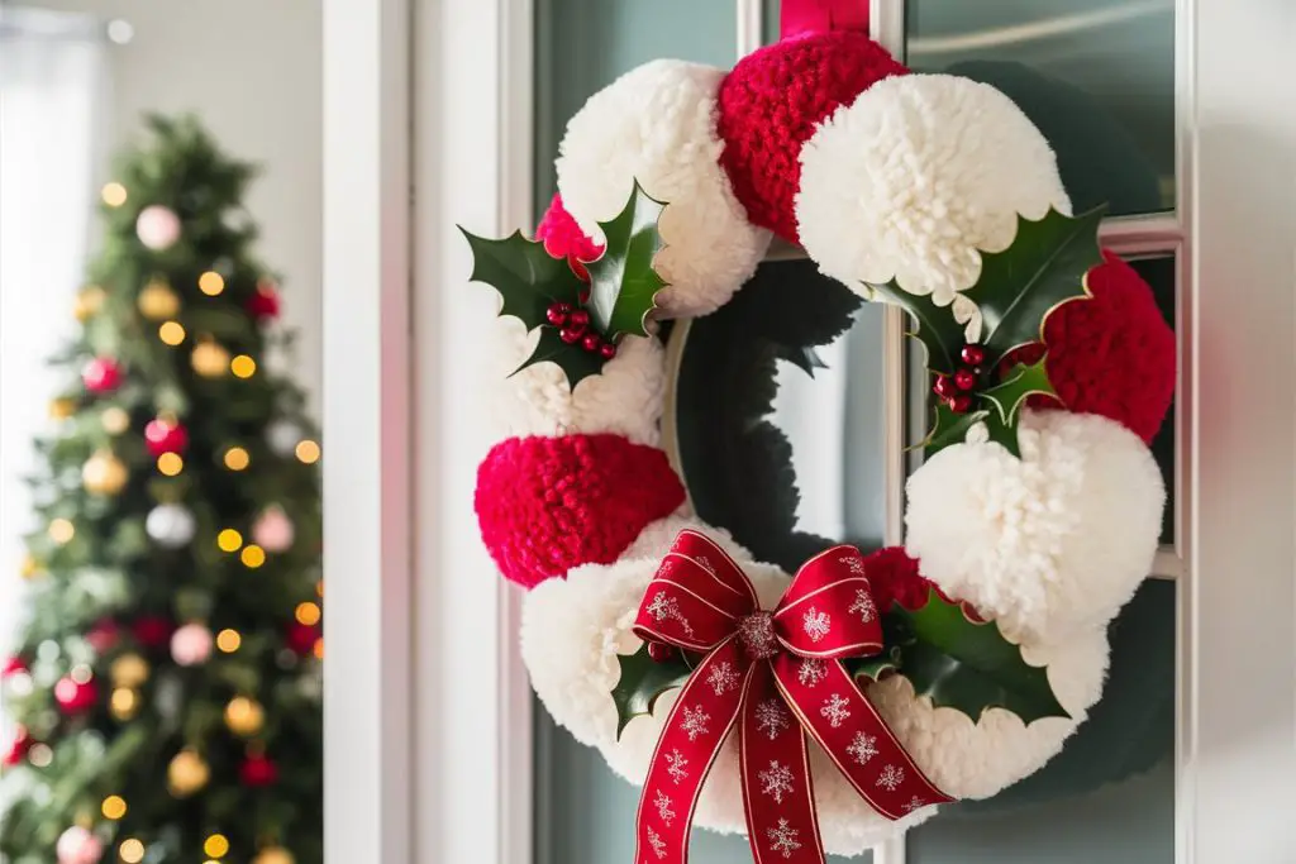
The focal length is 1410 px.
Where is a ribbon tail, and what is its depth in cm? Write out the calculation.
Position in the image: (854, 736)
Edge pixels: (781, 654), (919, 808)
Size in the image = √((919 − 781)² + (808 − 654)²) = 207 px
True size ≈ 10.0 cm
Depth = focal length × true size ÷ size in the image = 1410 × 10.0 ÷ 207 = 68.1 cm
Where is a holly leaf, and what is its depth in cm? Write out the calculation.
Position in the image: (971, 663)
Edge pixels: (892, 612), (1066, 716)
Size in the image = √((1066 − 892)² + (716 − 612)²) = 203 px
True size ≈ 9.5 cm
Depth = focal length × true size ÷ size in the image = 1410 × 9.5 ÷ 203 = 66.0 cm
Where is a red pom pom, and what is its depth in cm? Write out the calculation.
Position in the image: (570, 501)
Edge pixels: (481, 523), (679, 478)
Size in the image = √((679 − 481)² + (523 − 478)²) = 203 px
True size ≈ 11.5 cm
Depth = focal length × true size ÷ size in the image = 1410 × 11.5 ÷ 203 = 79.9 cm
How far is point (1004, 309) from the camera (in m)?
0.662
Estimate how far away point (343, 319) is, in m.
1.013
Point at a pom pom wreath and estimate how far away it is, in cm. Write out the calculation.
Position in the image: (849, 824)
Edge pixels: (523, 658), (1057, 752)
Size in the image = √((1057 − 523)² + (752 − 658)²) = 542 px
True size ≈ 28.5 cm
Depth = focal length × true size ÷ size in the image = 1410 × 28.5 ÷ 542 = 74.1 cm
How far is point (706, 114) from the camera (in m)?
0.770
